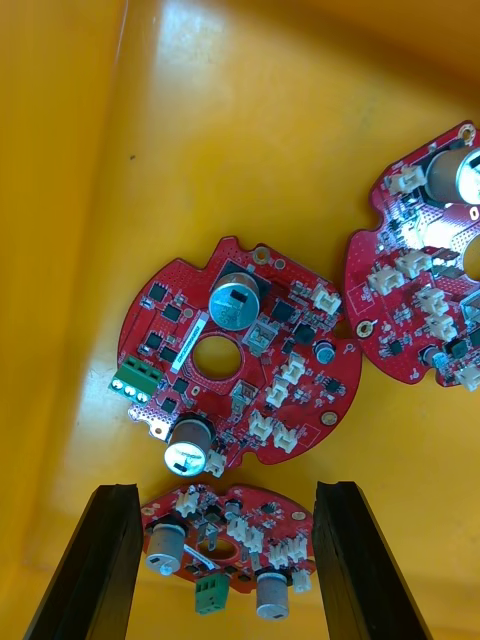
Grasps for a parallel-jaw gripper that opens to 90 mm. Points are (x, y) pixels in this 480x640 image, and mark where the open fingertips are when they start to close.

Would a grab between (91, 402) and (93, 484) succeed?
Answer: No

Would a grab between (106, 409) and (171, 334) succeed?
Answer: Yes

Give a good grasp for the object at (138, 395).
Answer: [[123, 403], [156, 344]]

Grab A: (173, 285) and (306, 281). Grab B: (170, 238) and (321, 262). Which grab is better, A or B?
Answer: A

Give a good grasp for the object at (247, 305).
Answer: [[185, 281], [291, 308]]

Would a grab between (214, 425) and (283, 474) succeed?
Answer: No

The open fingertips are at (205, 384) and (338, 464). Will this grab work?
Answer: Yes

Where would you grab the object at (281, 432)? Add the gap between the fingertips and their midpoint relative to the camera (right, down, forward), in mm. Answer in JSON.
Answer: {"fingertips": [[230, 400], [313, 452]], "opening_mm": 41, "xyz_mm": [17, 46, 155]}

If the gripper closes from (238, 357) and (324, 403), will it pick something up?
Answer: Yes

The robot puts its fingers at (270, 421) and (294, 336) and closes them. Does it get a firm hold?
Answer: No

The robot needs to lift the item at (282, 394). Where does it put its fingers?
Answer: [[251, 359], [317, 393]]

